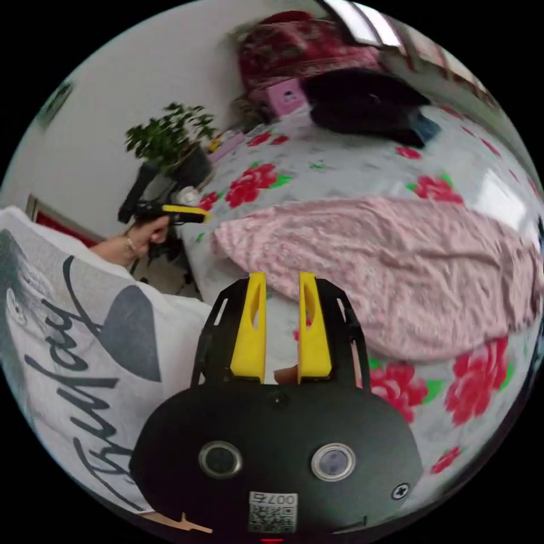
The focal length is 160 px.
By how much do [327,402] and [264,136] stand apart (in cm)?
83.6

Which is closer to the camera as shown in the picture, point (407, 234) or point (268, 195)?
point (407, 234)

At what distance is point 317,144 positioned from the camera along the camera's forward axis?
1.218ft

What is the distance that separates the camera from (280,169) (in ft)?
1.287

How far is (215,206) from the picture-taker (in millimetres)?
471

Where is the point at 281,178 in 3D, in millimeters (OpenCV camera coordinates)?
(24, -265, 375)

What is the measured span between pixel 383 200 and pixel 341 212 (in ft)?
0.292

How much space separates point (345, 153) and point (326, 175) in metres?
0.111

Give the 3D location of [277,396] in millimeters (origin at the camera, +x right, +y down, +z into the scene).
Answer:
(2, 41, 46)

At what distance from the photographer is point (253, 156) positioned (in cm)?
49.6

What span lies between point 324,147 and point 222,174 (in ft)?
1.304

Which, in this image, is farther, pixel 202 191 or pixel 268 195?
pixel 202 191

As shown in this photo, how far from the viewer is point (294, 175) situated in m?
0.357

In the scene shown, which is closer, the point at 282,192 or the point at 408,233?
the point at 408,233

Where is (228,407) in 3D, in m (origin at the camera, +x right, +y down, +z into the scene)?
(-0.015, 0.043, 0.042)

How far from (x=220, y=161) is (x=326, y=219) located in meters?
0.658

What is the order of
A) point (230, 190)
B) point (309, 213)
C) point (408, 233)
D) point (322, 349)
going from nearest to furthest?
point (322, 349), point (408, 233), point (309, 213), point (230, 190)

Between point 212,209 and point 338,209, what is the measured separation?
0.392 metres

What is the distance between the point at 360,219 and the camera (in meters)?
0.246

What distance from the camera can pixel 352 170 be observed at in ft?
0.942

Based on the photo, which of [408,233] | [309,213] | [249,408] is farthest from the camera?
[309,213]

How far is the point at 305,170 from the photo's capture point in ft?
1.143

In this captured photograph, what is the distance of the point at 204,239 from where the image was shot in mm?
444
